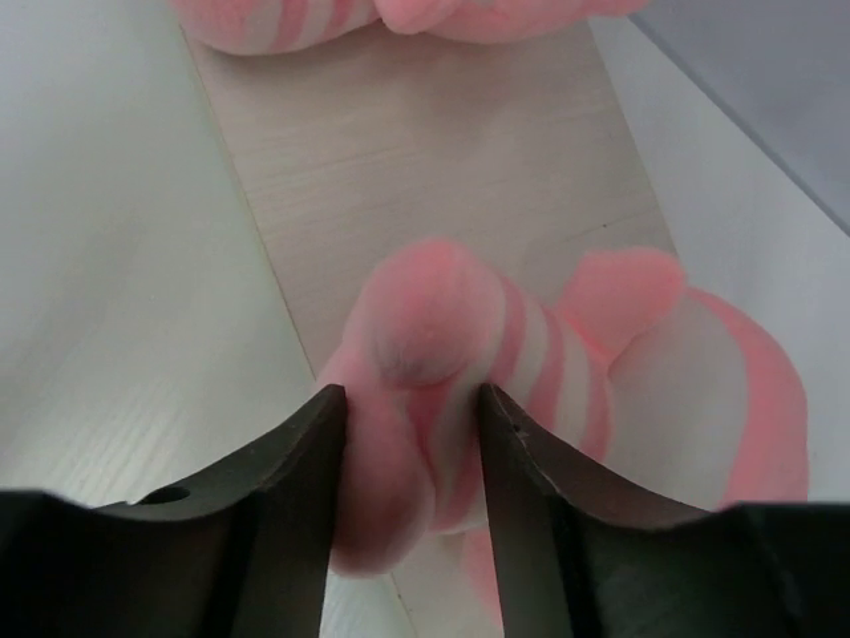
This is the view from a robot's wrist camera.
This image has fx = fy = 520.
If the pink toy at <243, 27> is dragged toward the plush at <642, 368>, which side of the pink toy at <243, 27> leads, left or right?
(1) right (2) left
Answer: 1
If columns are counted from the image's right edge, is the pink toy at <243, 27>'s column number minus the plush at <642, 368>'s positive or negative?
(1) positive (2) negative
Answer: 1
